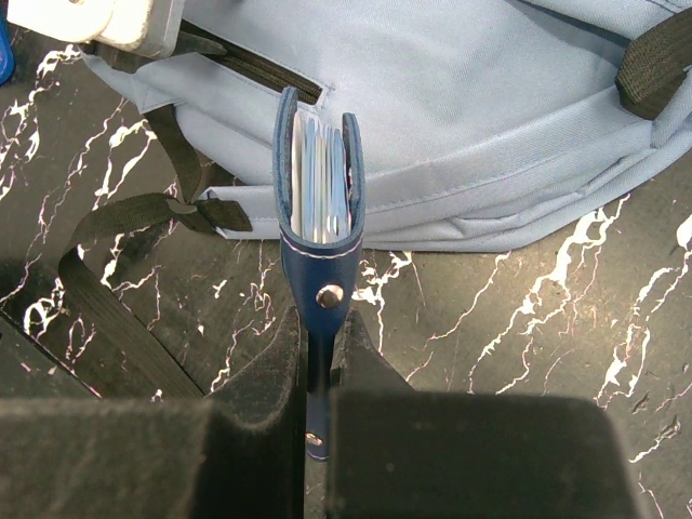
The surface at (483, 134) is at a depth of 275 millimetres.
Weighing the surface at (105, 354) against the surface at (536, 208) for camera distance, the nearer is the surface at (536, 208).
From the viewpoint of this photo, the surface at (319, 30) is 281 millimetres away.
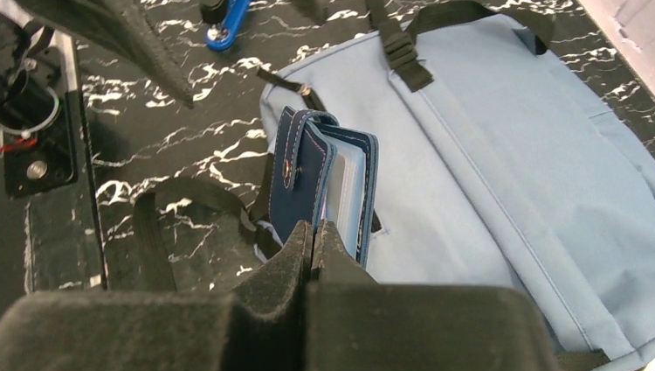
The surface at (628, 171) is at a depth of 335 millimetres.
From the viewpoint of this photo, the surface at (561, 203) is 327 millimetres away.
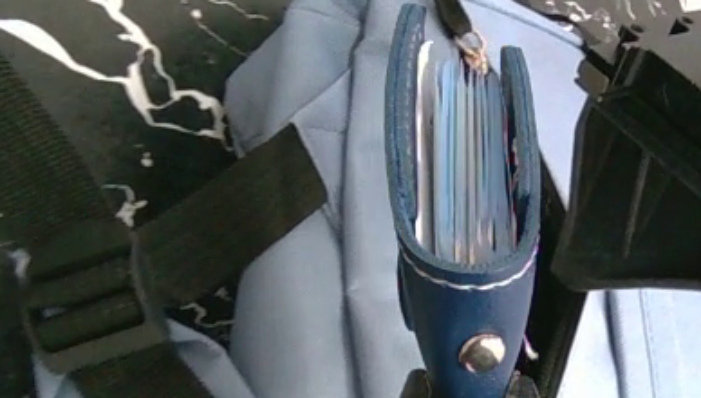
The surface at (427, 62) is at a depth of 112 millimetres.
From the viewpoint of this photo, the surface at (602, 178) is 218 millimetres away.
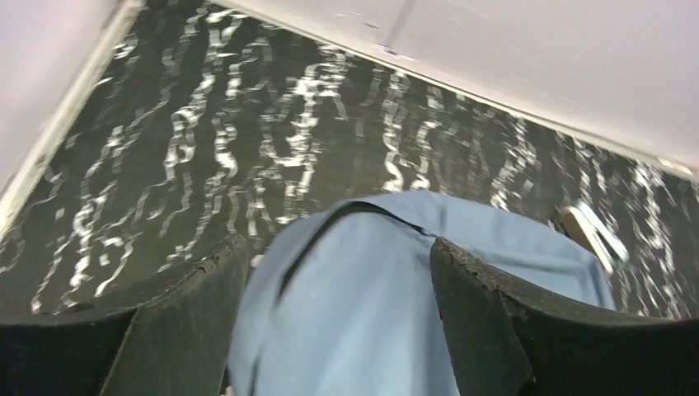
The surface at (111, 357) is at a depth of 62 millimetres.
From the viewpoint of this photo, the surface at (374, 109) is 522 millimetres away.
